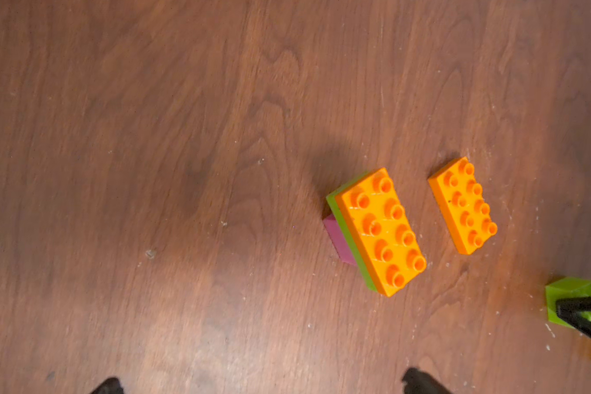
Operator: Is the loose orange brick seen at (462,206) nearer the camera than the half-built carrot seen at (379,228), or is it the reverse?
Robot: half-built carrot
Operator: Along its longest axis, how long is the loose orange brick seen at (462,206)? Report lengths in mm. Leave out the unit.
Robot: 64
